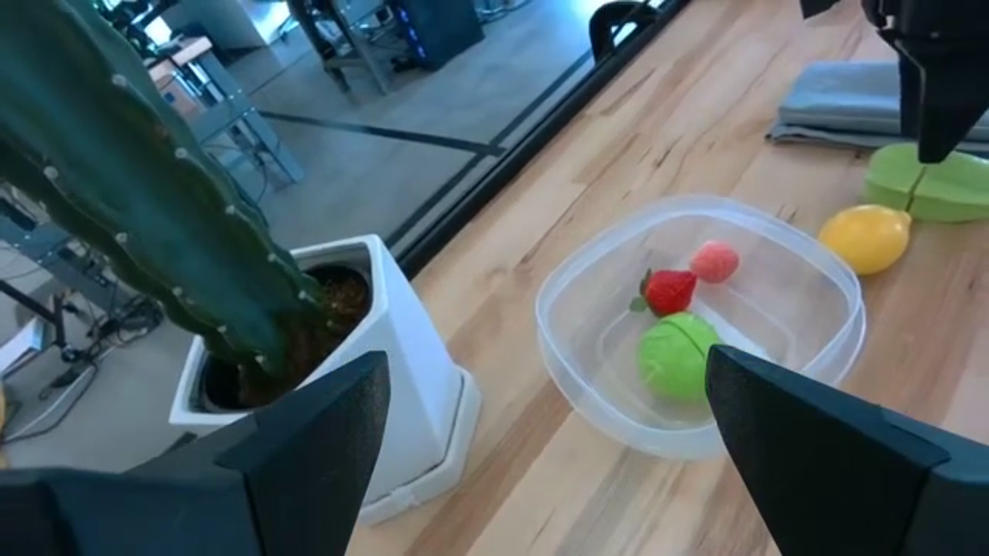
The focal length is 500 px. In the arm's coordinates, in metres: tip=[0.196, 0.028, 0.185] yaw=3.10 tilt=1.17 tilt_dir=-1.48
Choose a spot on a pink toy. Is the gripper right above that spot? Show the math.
Pink toy: pixel (716, 257)
Going straight down, the gripper lands: below the image
Offset right in the image: about 0.090 m
Offset up in the image: about 0.199 m
Image right, in the arm's axes = (cos(yaw), sin(yaw)) = (cos(3.10), sin(3.10)) = (-0.999, 0.042)
Image up, in the arm's axes = (-sin(yaw), cos(yaw)) = (-0.042, -0.999)
Move = offset right * image right + offset up * image up = 0.090 * (-0.999, 0.042) + 0.199 * (-0.042, -0.999) = (-0.098, -0.195) m
Target = tip + move = (0.196, 0.028) + (-0.098, -0.195) = (0.098, -0.167) m
Length of the move = sqrt((-0.098)^2 + (-0.195)^2) = 0.218 m
Lined up (within 0.02 m)? 0.218 >= 0.02, so no
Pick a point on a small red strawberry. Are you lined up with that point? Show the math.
Small red strawberry: pixel (668, 286)
Going straight down, the gripper lands: below the image
Offset right in the image: about 0.052 m
Offset up in the image: about 0.175 m
Image right, in the arm's axes = (cos(yaw), sin(yaw)) = (cos(3.10), sin(3.10)) = (-0.999, 0.042)
Image up, in the arm's axes = (-sin(yaw), cos(yaw)) = (-0.042, -0.999)
Move = offset right * image right + offset up * image up = 0.052 * (-0.999, 0.042) + 0.175 * (-0.042, -0.999) = (-0.059, -0.173) m
Target = tip + move = (0.196, 0.028) + (-0.059, -0.173) = (0.137, -0.145) m
Length of the move = sqrt((-0.059)^2 + (-0.173)^2) = 0.183 m
Lined up (within 0.02 m)? 0.183 >= 0.02, so no
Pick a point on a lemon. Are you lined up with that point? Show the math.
Lemon: pixel (867, 232)
Going straight down, the gripper lands: below the image
Offset right in the image: about 0.174 m
Offset up in the image: about 0.175 m
Image right, in the arm's axes = (cos(yaw), sin(yaw)) = (cos(3.10), sin(3.10)) = (-0.999, 0.042)
Image up, in the arm's axes = (-sin(yaw), cos(yaw)) = (-0.042, -0.999)
Move = offset right * image right + offset up * image up = 0.174 * (-0.999, 0.042) + 0.175 * (-0.042, -0.999) = (-0.181, -0.168) m
Target = tip + move = (0.196, 0.028) + (-0.181, -0.168) = (0.015, -0.140) m
Length of the move = sqrt((-0.181)^2 + (-0.168)^2) = 0.247 m
Lined up (within 0.02 m)? 0.247 >= 0.02, so no
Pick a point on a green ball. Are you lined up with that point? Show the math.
Green ball: pixel (677, 340)
Going straight down, the gripper lands: below the image
Offset right in the image: about 0.045 m
Offset up in the image: about 0.120 m
Image right, in the arm's axes = (cos(yaw), sin(yaw)) = (cos(3.10), sin(3.10)) = (-0.999, 0.042)
Image up, in the arm's axes = (-sin(yaw), cos(yaw)) = (-0.042, -0.999)
Move = offset right * image right + offset up * image up = 0.045 * (-0.999, 0.042) + 0.120 * (-0.042, -0.999) = (-0.050, -0.118) m
Target = tip + move = (0.196, 0.028) + (-0.050, -0.118) = (0.146, -0.090) m
Length of the move = sqrt((-0.050)^2 + (-0.118)^2) = 0.128 m
Lined up (within 0.02 m)? 0.128 >= 0.02, so no
